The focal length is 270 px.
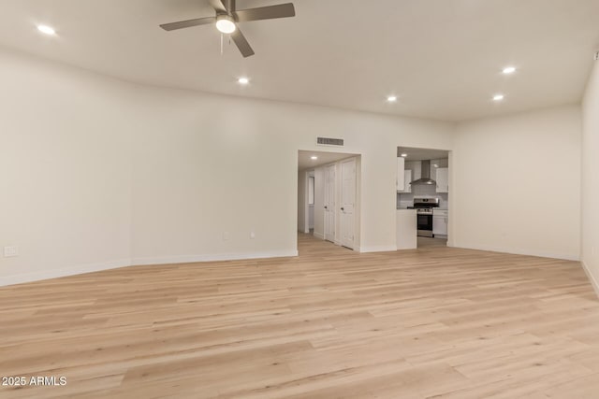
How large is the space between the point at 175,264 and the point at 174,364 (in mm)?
3140

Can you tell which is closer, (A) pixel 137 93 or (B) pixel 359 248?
(A) pixel 137 93

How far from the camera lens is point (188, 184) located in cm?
492

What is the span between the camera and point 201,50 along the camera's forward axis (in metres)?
3.57

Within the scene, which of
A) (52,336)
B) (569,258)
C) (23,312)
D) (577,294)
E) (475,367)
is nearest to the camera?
(475,367)

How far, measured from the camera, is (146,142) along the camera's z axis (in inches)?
185

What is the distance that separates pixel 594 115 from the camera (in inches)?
143

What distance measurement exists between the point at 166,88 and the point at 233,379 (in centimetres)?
479

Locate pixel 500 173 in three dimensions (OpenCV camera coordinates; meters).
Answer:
(4.56, -0.59, 6.20)

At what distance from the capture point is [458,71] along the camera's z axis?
406cm

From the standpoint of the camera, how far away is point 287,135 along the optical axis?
5473 mm

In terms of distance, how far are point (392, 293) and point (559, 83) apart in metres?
4.48

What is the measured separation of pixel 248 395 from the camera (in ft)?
5.12

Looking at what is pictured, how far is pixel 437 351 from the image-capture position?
205 centimetres

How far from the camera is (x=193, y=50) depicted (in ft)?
11.7

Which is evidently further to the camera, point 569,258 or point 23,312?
point 569,258

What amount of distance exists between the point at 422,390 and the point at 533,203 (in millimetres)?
6018

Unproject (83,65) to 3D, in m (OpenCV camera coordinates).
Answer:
(-3.18, -1.97, 4.02)

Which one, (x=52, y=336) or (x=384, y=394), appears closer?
(x=384, y=394)

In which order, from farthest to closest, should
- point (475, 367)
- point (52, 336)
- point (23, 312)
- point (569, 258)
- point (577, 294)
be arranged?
point (569, 258), point (577, 294), point (23, 312), point (52, 336), point (475, 367)

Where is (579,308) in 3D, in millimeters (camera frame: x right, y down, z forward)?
(2991, 1168, 2914)

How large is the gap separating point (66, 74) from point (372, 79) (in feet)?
15.0

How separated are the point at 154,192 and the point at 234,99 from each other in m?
2.24
